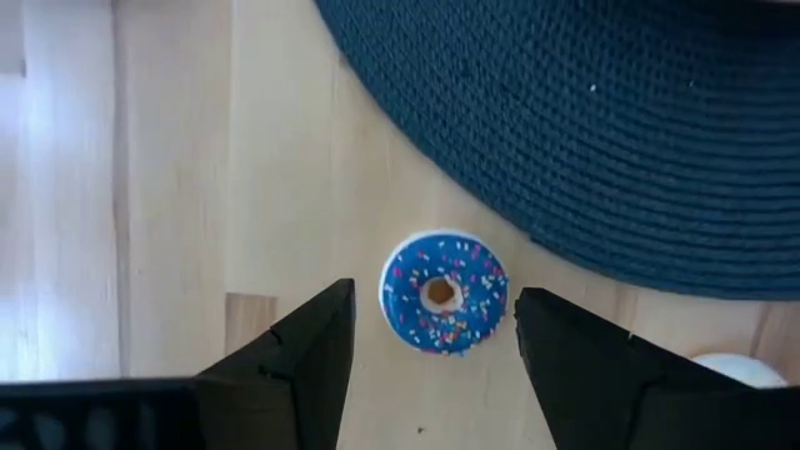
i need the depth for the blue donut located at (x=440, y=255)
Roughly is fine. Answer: about 15 centimetres
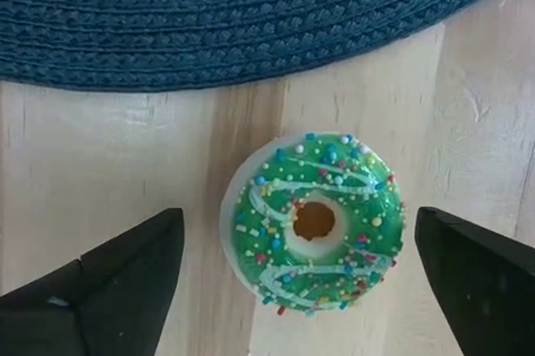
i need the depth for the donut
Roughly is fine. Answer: about 11 centimetres
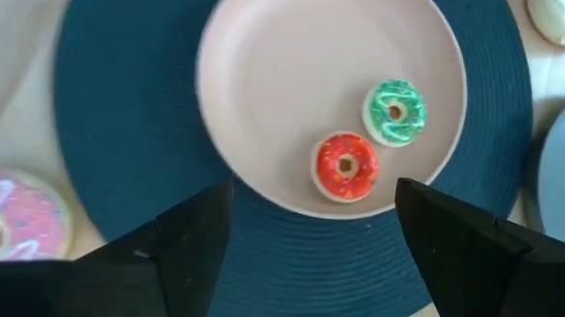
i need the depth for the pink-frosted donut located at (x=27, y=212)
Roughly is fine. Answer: about 18 centimetres
